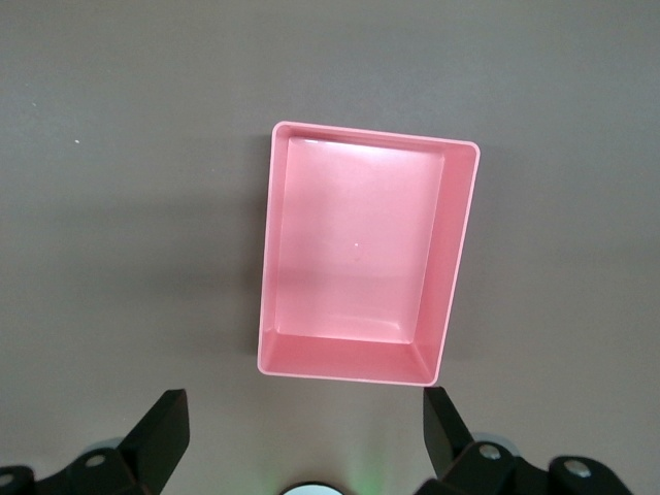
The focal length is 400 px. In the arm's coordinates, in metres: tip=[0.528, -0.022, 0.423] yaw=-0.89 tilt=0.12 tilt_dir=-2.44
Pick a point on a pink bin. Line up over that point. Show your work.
Pink bin: pixel (369, 206)
Going straight down, the gripper lands at: (320, 221)
Offset right in the image ~ 0.070 m
Offset up in the image ~ 0.019 m
Image right, in the arm's axes = (cos(yaw), sin(yaw)) = (cos(-0.89), sin(-0.89)) = (0.629, -0.777)
Image up, in the arm's axes = (-sin(yaw), cos(yaw)) = (0.777, 0.629)
Move = offset right * image right + offset up * image up = 0.070 * (0.629, -0.777) + 0.019 * (0.777, 0.629) = (0.059, -0.042) m
Goal = tip + move = (0.528, -0.022) + (0.059, -0.042) = (0.587, -0.064) m
Distance to move = sqrt(0.059**2 + (-0.042)**2) = 0.072 m
Lined up already (within 0.02 m)? 0.072 >= 0.02, so no
